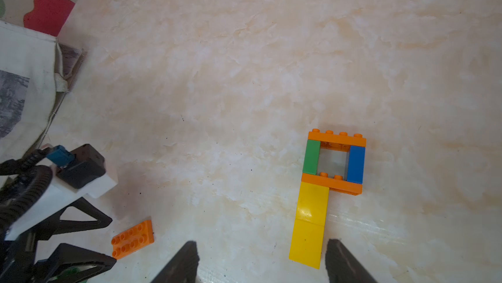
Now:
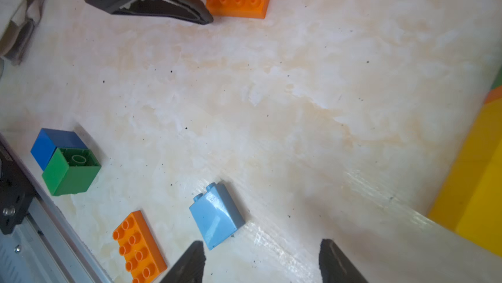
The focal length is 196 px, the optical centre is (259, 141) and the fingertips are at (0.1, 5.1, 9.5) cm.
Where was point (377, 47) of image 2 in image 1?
[254, 161]
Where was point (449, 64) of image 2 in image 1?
[286, 165]
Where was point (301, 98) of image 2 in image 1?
[221, 196]
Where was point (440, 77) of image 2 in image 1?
[284, 173]
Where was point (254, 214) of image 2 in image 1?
[204, 282]
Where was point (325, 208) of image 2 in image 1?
[244, 263]
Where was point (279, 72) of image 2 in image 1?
[207, 183]
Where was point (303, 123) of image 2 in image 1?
[224, 212]
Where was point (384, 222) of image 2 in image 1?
[274, 262]
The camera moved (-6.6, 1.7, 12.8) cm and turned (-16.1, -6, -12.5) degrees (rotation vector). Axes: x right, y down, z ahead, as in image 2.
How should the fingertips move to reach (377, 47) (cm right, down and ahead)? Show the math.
Same point in image 1: (254, 161)
Lens distortion: small
Corrected for the turn = (254, 161) rotated by (16.1, 6, 12.5) degrees = (276, 107)
Parallax in x = 276 - 377 = -101 px
Pixels from centre = 276 - 259 = 17 px
Depth = (focal length * move right - pixels from centre * move ahead) / parallax = (196 * (-6.6) - 17 * 12.8) / (-101) = (-1293.6 - 217.6) / (-101) = -1511.2 / (-101) = 15.0 cm
Right of the camera ≈ 9.0 cm
Down from the camera ≈ -6.7 cm
From the fingertips = (right, down, depth) - fingertips = (9.0, -6.7, 15.0) - (0.1, 5.1, 9.5) = (8.9, -11.8, 5.5) cm
Between the fingers? no
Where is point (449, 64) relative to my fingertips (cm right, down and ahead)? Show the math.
Same point in image 1: (286, 165)
Lens distortion: small
Corrected for the turn = (286, 165) rotated by (16.1, 6, 12.5) degrees = (307, 118)
Parallax in x = 307 - 449 = -142 px
Pixels from centre = 307 - 259 = 48 px
Depth = (focal length * move right - pixels from centre * move ahead) / parallax = (196 * (-6.6) - 48 * 12.8) / (-142) = (-1293.6 - 614.4) / (-142) = -1908 / (-142) = 13.4 cm
Right of the camera ≈ 13.0 cm
Down from the camera ≈ -4.9 cm
From the fingertips = (right, down, depth) - fingertips = (13.0, -4.9, 13.4) - (0.1, 5.1, 9.5) = (12.9, -10.0, 3.9) cm
Between the fingers? no
